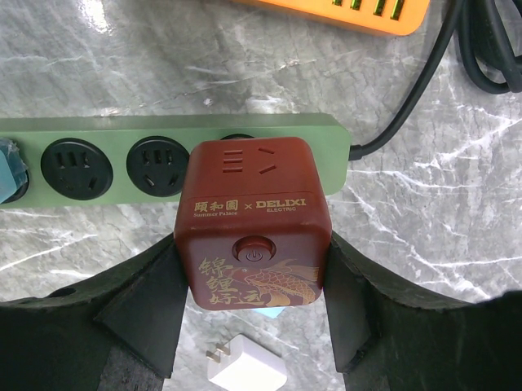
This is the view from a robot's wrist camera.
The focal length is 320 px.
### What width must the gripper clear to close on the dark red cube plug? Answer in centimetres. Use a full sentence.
The real-world width of the dark red cube plug is close to 5.4 centimeters.

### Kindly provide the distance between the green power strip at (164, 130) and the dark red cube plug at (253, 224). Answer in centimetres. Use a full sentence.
Measured in 3D, the distance from the green power strip to the dark red cube plug is 9.3 centimeters.

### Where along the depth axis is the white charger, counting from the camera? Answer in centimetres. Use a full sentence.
The white charger lies at roughly 27.8 centimeters from the camera.

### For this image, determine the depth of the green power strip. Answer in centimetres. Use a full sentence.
The scene depth at the green power strip is 17.3 centimeters.

